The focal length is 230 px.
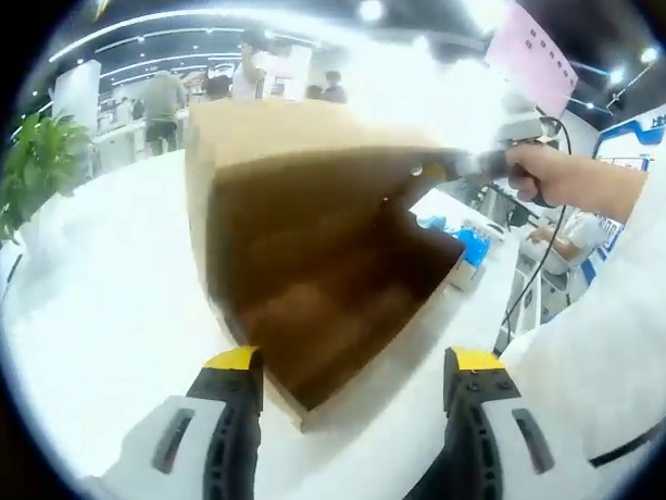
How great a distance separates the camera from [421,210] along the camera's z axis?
0.558 metres

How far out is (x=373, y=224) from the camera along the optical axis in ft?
1.197

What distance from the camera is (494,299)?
33.1 centimetres

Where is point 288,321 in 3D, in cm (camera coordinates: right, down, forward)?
(-5.1, 8.1, 25.0)

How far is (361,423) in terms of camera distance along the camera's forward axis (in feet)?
0.556

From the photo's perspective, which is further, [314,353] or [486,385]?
[314,353]

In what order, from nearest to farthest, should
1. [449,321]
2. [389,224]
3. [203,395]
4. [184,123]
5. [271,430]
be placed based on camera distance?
1. [203,395]
2. [271,430]
3. [449,321]
4. [389,224]
5. [184,123]

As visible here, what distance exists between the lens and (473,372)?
0.075 m

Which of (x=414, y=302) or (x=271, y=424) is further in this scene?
(x=414, y=302)

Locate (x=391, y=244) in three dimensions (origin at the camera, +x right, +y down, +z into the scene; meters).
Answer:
(0.095, -0.010, 0.366)

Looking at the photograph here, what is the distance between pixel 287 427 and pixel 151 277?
0.886ft

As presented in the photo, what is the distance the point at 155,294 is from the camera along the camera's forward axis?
23.7 cm

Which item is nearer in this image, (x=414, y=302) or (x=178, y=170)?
(x=414, y=302)

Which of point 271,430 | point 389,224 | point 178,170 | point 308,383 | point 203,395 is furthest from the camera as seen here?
point 178,170

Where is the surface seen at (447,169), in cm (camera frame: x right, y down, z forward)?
(13.1, -9.5, 23.2)

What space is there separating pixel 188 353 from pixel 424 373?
262mm

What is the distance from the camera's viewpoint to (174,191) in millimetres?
456

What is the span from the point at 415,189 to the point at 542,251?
5.424ft

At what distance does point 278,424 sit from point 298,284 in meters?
0.178

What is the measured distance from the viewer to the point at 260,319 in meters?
0.245

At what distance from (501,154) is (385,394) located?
11.22 inches

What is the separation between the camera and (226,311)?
0.153 m

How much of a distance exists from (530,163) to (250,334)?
1.149 ft
